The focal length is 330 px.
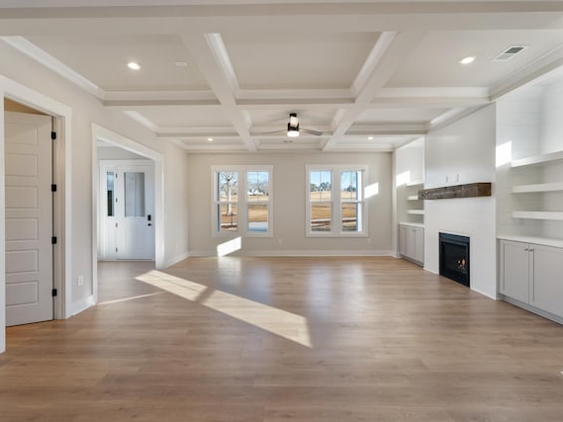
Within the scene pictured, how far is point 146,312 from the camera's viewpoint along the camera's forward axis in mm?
3960

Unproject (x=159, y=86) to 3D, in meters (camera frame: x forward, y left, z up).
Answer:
(4.25, 1.57, 1.61)

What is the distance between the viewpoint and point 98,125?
4.38m

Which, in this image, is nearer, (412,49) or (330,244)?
(412,49)

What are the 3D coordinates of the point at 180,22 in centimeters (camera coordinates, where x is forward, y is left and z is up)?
(244, 74, 139)

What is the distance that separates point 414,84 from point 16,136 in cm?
468

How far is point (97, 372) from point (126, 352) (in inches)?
13.9

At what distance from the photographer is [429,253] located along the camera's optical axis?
6476mm

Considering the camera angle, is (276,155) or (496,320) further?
(276,155)

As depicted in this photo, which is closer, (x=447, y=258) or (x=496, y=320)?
(x=496, y=320)

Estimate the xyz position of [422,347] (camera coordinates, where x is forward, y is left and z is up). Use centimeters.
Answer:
(297, -125, -122)

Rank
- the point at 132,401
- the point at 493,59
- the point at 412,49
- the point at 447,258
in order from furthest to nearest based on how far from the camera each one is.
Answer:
the point at 447,258
the point at 493,59
the point at 412,49
the point at 132,401

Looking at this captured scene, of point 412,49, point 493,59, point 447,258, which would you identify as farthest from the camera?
point 447,258

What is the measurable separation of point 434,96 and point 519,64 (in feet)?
3.17

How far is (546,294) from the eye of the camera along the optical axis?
11.9 feet

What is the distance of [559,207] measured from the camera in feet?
13.4

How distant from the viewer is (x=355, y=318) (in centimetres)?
372

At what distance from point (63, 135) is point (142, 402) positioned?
3.01 metres

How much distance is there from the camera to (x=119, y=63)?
3573 mm

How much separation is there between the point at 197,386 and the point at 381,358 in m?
1.48

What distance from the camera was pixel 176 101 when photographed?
4.47m

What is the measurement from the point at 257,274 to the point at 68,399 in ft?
13.7

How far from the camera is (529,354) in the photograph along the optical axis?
283 cm
